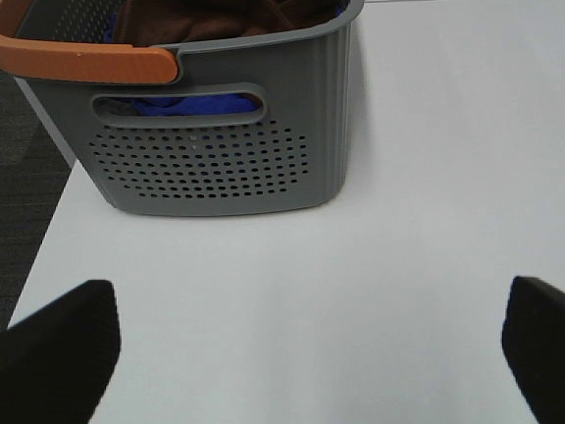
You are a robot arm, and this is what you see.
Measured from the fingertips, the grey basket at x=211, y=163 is 0.277 m away.
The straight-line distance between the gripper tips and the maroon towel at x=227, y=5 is 0.403 m.
